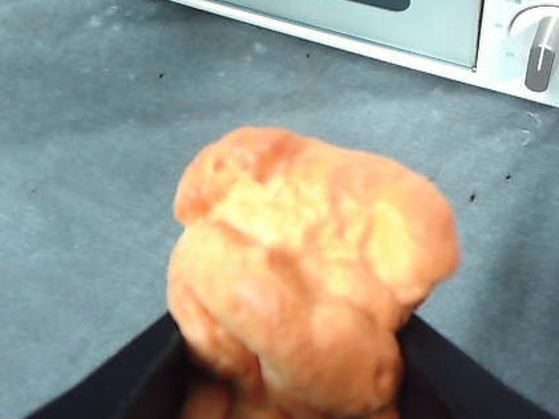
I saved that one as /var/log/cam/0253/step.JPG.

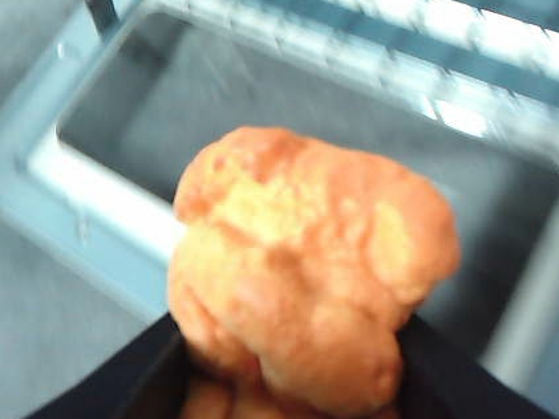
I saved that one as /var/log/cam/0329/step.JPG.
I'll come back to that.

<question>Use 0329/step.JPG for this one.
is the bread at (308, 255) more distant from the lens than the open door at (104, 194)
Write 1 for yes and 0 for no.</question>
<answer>0</answer>
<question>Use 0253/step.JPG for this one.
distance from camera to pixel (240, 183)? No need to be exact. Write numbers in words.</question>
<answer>ten centimetres</answer>
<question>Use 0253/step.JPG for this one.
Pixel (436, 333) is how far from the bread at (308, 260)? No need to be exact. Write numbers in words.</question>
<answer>three centimetres</answer>
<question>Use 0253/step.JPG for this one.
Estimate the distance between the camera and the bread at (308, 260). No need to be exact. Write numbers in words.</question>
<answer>ten centimetres</answer>
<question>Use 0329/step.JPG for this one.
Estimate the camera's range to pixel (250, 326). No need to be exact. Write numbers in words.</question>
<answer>nine centimetres</answer>
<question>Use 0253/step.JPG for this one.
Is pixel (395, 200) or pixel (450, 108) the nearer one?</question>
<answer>pixel (395, 200)</answer>
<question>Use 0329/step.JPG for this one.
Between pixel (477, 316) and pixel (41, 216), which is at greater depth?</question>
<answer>pixel (41, 216)</answer>
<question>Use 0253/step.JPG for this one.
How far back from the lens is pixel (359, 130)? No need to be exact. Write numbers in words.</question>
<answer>thirty-five centimetres</answer>
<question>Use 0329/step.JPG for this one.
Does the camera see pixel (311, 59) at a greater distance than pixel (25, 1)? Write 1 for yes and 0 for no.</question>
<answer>0</answer>
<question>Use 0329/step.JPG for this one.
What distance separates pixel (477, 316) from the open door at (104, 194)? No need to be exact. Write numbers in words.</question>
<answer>twenty centimetres</answer>
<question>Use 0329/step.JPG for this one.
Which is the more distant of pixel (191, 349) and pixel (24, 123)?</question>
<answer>pixel (24, 123)</answer>
